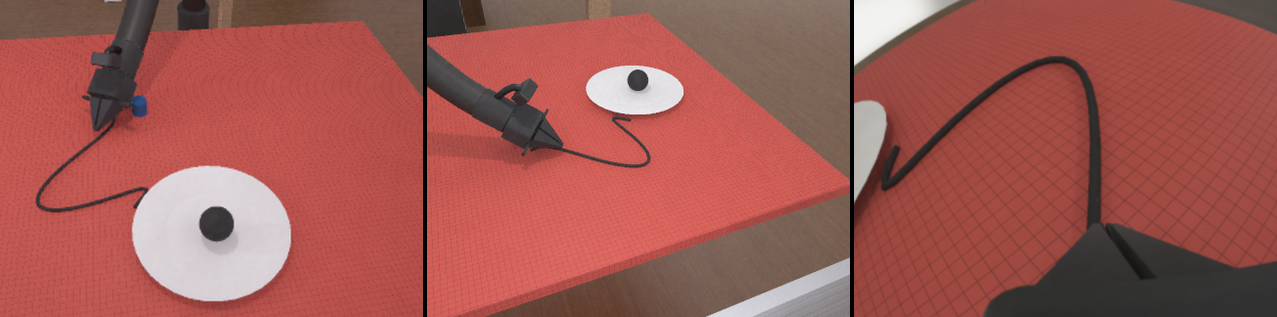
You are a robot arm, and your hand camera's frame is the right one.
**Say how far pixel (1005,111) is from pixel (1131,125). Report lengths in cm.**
9.9

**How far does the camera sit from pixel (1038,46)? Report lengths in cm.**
29.1

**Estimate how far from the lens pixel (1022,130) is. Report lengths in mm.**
203

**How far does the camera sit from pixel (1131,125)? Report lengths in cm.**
18.5

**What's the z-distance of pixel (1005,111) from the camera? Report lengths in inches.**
8.8

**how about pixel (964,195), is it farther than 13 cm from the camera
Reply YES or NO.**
YES

